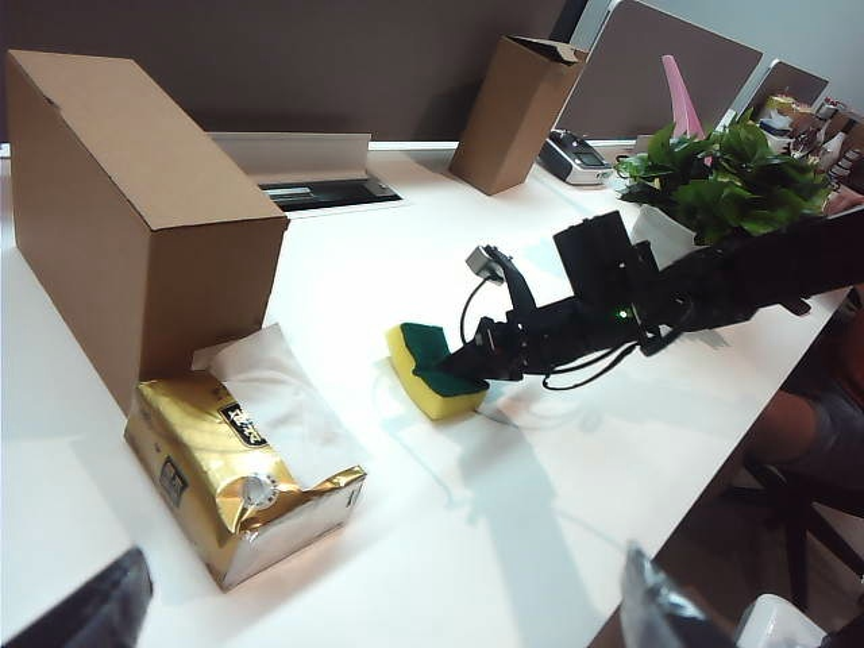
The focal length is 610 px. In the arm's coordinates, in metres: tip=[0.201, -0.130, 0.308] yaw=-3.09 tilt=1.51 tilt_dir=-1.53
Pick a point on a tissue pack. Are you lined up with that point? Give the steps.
Tissue pack: pixel (245, 466)
Spot straight below the gripper: below the picture
Error right in the picture ≈ -0.054 m
Error up in the picture ≈ 0.213 m
Picture right, in the arm's axes = (cos(yaw), sin(yaw)) = (cos(-3.09), sin(-3.09)) = (-0.999, -0.052)
Picture up, in the arm's axes = (-sin(yaw), cos(yaw)) = (0.052, -0.999)
Move = error right × picture right + error up × picture up = -0.054 × (-0.999, -0.052) + 0.213 × (0.052, -0.999) = (0.065, -0.210) m
Target = tip + move = (0.201, -0.130) + (0.065, -0.210) = (0.266, -0.340) m
Distance to move = √(0.065² + (-0.210)²) = 0.220 m
Lined up (within 0.02 m)? 0.220 ≥ 0.02, so no
